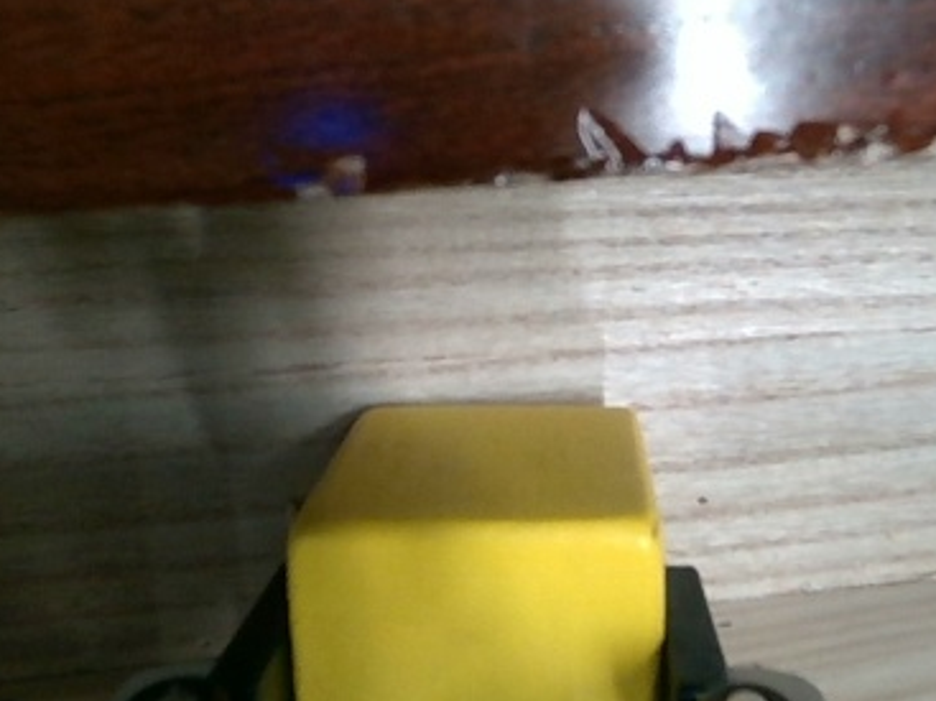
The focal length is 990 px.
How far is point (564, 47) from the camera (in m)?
0.080
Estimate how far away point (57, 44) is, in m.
0.075
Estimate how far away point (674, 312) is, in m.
0.179
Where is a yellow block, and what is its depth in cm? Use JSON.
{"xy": [478, 562], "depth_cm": 12.6}
